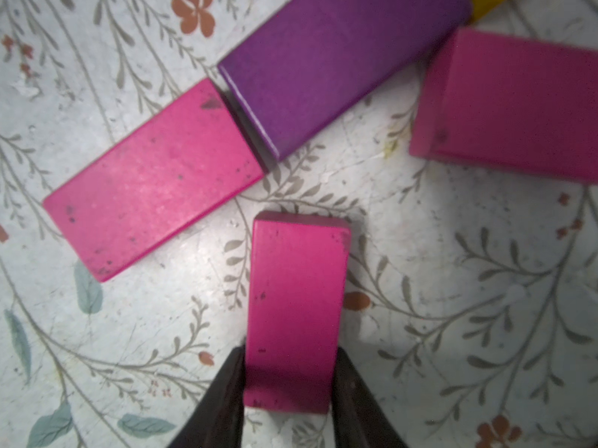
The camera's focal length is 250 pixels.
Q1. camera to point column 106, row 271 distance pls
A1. About 7.4 centimeters.

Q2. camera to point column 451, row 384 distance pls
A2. About 9.9 centimeters.

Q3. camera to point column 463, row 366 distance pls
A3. About 9.8 centimeters.

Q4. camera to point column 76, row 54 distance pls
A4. About 7.5 centimeters.

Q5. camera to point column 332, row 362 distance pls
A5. About 8.4 centimeters.

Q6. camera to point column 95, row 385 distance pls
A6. About 9.9 centimeters.

